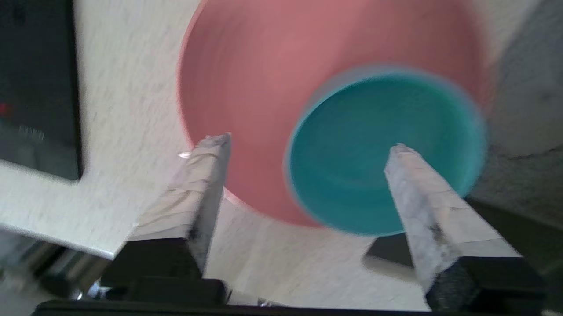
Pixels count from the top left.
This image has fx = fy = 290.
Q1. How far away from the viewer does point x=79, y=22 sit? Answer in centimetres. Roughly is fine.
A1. 20

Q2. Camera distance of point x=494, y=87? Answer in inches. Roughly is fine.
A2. 8

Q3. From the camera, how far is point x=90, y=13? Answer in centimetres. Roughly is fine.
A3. 20

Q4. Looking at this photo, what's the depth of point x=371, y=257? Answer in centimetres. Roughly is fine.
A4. 29

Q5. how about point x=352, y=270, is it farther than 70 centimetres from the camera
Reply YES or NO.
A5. NO

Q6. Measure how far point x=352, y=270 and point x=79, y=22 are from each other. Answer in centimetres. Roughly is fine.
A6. 33

